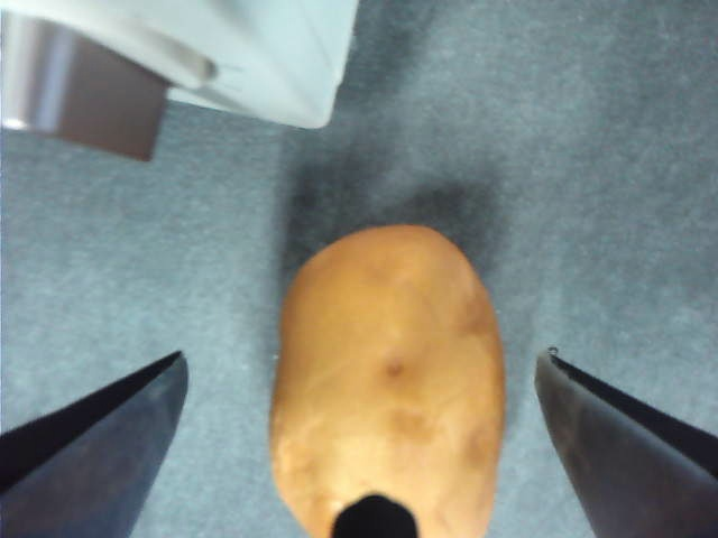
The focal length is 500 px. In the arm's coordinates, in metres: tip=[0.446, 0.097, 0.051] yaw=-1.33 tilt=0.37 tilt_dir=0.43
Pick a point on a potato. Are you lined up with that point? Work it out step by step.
Potato: at (387, 382)
Where the gripper would land: (367, 364)
Offset right in the picture ≈ 0.006 m
Offset up in the picture ≈ 0.003 m
Picture right, in the arm's axes = (cos(yaw), sin(yaw)) = (cos(-1.33), sin(-1.33)) = (0.238, -0.971)
Picture up, in the arm's axes = (-sin(yaw), cos(yaw)) = (0.971, 0.238)
Move = offset right · picture right + offset up · picture up = 0.006 · (0.238, -0.971) + 0.003 · (0.971, 0.238) = (0.004, -0.005) m
New position = tip + move = (0.446, 0.097) + (0.004, -0.005) = (0.450, 0.092) m
Distance to move = √(0.004² + (-0.005)²) = 0.006 m
Lined up (within 0.02 m)? 0.006 < 0.02, so yes
